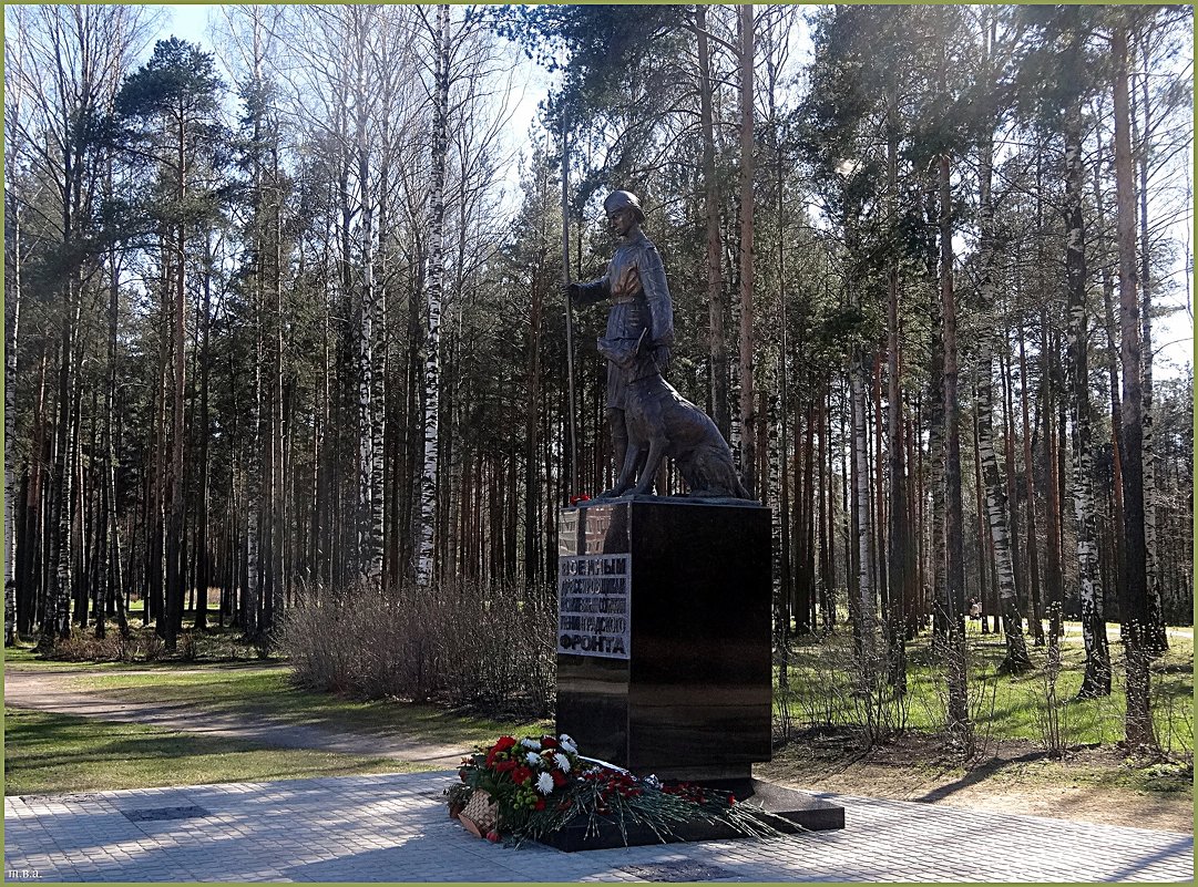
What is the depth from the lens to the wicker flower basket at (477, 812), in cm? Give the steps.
Edges: (479, 789), (479, 837)
Actual span parallel to the image plane ≈ 31.4 cm
Apparent span = 837 - 789 = 48 px
Focal length ≈ 1160 px
Depth = focal length · actual span / apparent span = 1160 · 31.4 / 48 = 758.8 cm
